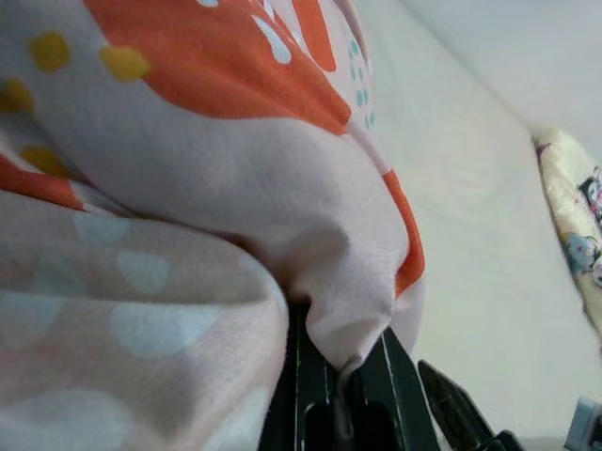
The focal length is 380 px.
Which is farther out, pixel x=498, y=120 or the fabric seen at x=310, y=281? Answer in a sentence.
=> As for pixel x=498, y=120 and the fabric seen at x=310, y=281, the farther away is pixel x=498, y=120.
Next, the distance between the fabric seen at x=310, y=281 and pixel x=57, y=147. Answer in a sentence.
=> The vector from the fabric seen at x=310, y=281 to pixel x=57, y=147 has a length of 0.054 metres.
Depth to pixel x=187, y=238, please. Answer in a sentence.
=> Pixel x=187, y=238 appears at a camera distance of 0.070 metres.
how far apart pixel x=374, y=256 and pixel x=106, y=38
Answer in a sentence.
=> Going straight from pixel x=374, y=256 to pixel x=106, y=38 covers 0.061 metres.
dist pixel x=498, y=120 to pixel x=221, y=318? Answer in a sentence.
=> A straight line from pixel x=498, y=120 to pixel x=221, y=318 would be 1.024 metres long.
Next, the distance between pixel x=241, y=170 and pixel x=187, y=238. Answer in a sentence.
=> Between pixel x=241, y=170 and pixel x=187, y=238, the distance is 0.016 metres.
